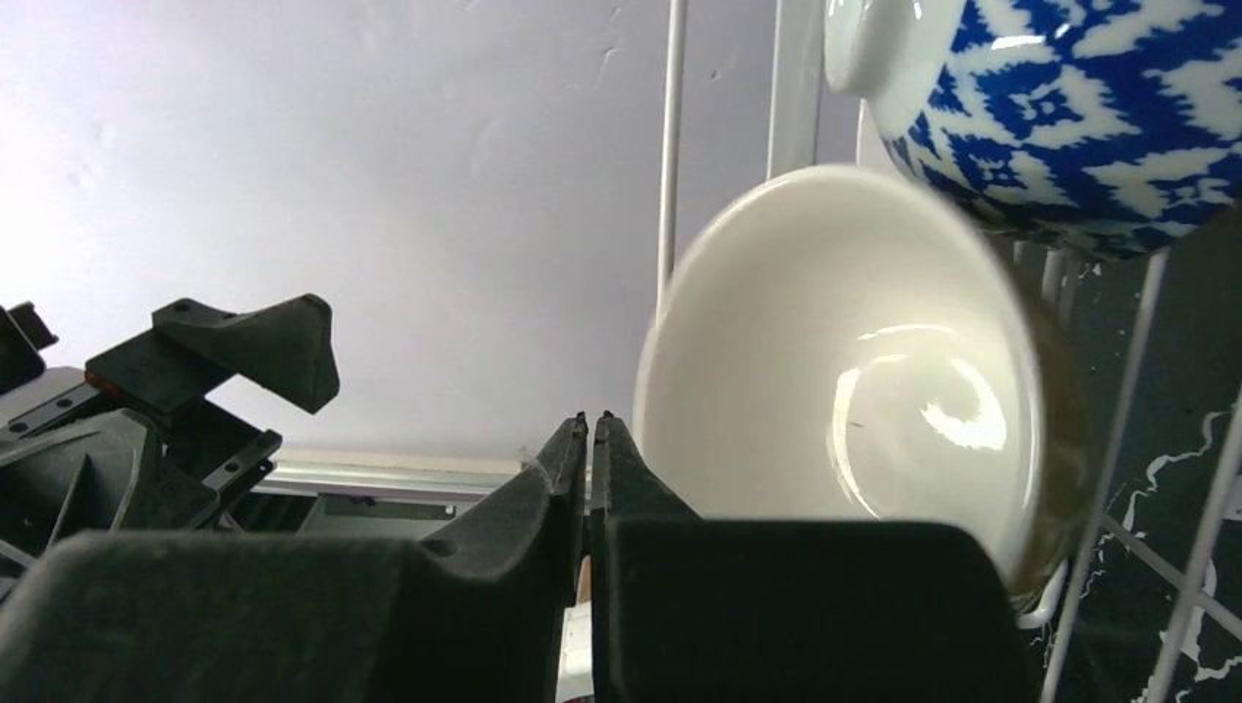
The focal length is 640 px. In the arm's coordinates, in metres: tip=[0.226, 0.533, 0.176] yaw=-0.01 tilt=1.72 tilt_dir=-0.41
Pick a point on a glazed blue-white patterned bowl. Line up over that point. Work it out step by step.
Glazed blue-white patterned bowl: pixel (1053, 103)
Spot straight below the gripper: (1005, 468)
Gap right in the image ≈ -0.006 m, ignoring height (the point only appears right of the landing spot because of the viewpoint)
Gap up in the image ≈ -0.074 m, ignoring height (the point only appears above the landing spot because of the viewpoint)
Image right, in the arm's axes = (cos(yaw), sin(yaw)) = (cos(-0.01), sin(-0.01)) = (1.000, -0.010)
Image up, in the arm's axes = (-sin(yaw), cos(yaw)) = (0.010, 1.000)
Move = gap right × image right + gap up × image up = -0.006 × (1.000, -0.010) + (-0.074) × (0.010, 1.000) = (-0.007, -0.074) m
New position = tip + move = (0.226, 0.533) + (-0.007, -0.074) = (0.219, 0.459) m
Length of the move = √((-0.007)² + (-0.074)²) = 0.074 m
Lined up to begin with (within 0.02 m)? 0.074 ≥ 0.02, so no
